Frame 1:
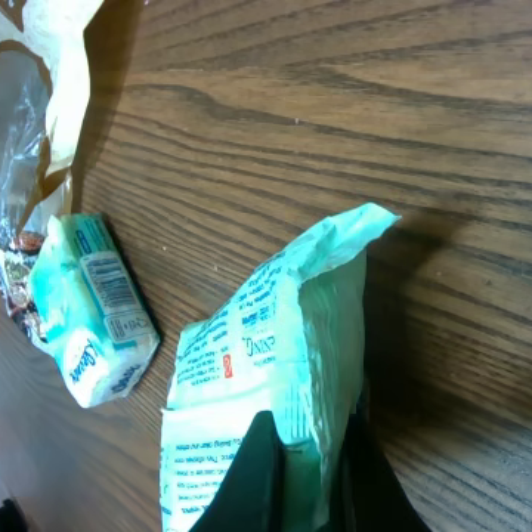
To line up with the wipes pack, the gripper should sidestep left.
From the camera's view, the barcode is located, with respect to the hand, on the left.
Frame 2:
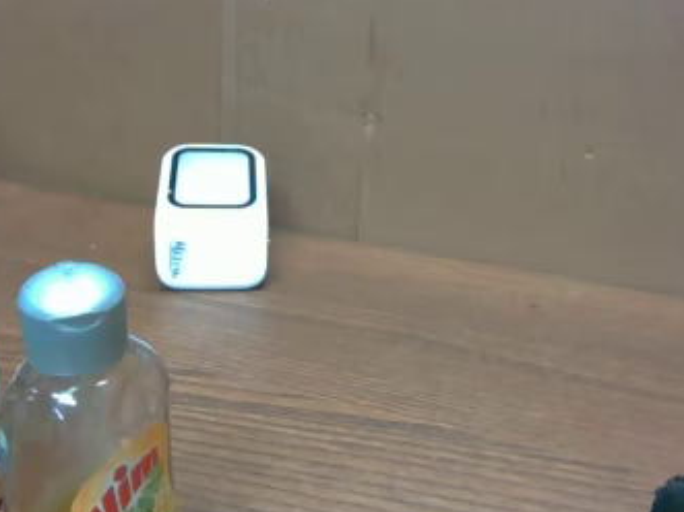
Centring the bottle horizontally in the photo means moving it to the right.
